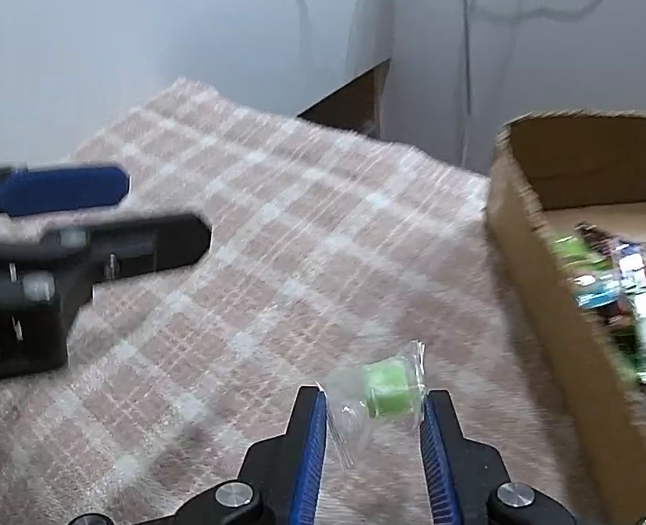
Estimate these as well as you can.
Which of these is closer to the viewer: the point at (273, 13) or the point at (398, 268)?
point at (398, 268)
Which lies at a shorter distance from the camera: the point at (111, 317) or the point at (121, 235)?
point at (121, 235)
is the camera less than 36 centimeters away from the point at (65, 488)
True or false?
true
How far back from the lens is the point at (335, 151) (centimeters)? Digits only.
30.8
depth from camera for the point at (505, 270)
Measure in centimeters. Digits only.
23.1
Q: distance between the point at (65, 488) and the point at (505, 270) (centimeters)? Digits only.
23.3
